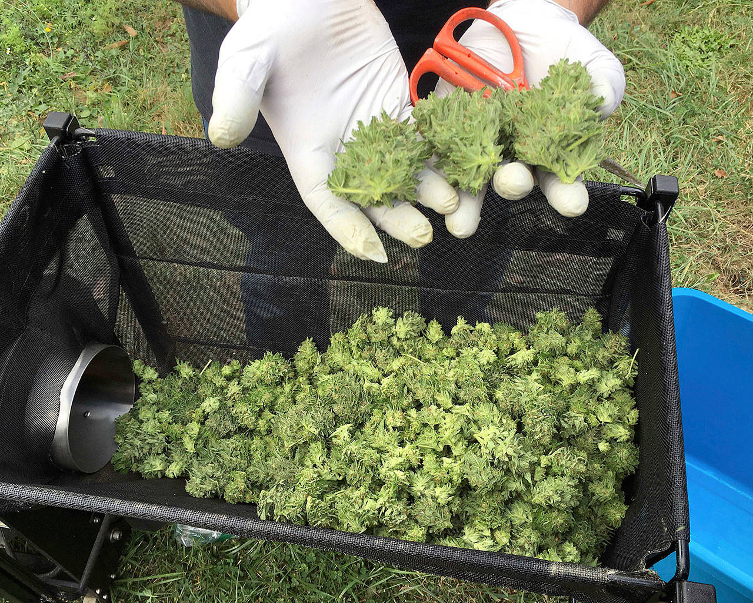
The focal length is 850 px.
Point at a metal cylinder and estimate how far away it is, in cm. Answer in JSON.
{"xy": [92, 408], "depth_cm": 93.2}
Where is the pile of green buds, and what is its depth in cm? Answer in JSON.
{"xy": [409, 431], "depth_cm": 86.1}
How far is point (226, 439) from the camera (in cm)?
91.5
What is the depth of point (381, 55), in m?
0.833
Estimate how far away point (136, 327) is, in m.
0.994
